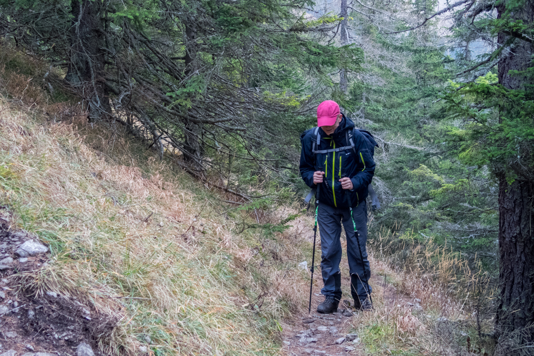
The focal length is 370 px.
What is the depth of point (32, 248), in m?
2.826
